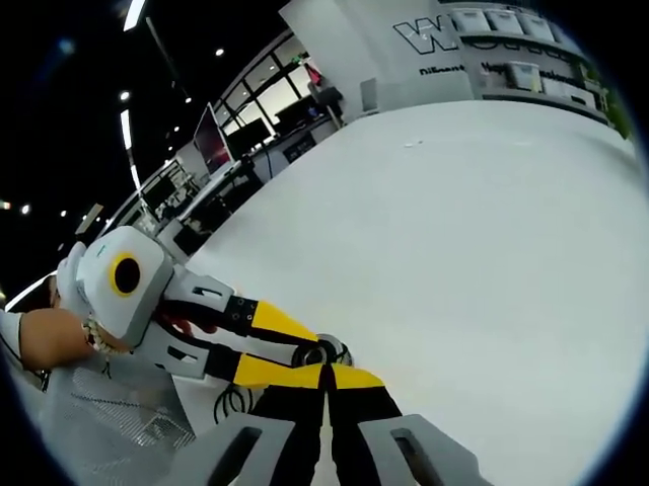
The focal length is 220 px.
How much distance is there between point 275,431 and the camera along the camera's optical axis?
46 mm

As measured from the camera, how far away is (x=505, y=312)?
0.11 m

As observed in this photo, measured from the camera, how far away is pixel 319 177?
0.45 m

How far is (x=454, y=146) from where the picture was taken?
1.011 feet

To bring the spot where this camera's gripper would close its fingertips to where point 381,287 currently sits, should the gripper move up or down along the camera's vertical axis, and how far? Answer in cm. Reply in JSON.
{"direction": "up", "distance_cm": 3.7}

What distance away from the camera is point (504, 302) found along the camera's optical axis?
11.3 centimetres

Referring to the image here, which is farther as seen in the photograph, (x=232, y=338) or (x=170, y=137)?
(x=170, y=137)

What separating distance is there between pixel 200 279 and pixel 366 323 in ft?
0.44

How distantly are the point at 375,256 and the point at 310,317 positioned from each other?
0.09 metres

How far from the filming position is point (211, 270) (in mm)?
369

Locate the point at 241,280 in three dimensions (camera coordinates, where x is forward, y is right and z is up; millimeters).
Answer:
(289, -122, -33)

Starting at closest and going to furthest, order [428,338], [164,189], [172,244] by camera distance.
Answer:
[428,338] → [164,189] → [172,244]

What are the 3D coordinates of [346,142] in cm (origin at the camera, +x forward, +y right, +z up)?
(61.9, 6.1, 37.5)

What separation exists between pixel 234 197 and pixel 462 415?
269.7 centimetres

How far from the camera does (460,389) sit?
3.66 inches

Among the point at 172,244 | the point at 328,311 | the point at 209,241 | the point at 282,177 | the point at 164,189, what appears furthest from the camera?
the point at 172,244

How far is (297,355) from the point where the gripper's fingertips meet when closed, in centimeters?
3.0

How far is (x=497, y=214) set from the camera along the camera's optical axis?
16.7 cm

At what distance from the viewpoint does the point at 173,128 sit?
290.1 centimetres

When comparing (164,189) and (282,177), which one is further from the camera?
(164,189)

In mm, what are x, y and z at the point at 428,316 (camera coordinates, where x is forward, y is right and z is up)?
(139, 73, -42)

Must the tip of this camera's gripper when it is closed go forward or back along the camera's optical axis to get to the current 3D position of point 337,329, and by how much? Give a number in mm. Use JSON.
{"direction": "forward", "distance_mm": 42}

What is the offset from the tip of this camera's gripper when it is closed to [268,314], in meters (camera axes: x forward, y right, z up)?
(0.017, -0.045, 0.023)

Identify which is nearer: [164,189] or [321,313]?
[321,313]

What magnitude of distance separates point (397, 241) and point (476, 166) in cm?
18.9

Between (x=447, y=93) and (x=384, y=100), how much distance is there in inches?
24.54

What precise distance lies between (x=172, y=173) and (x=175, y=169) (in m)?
0.12
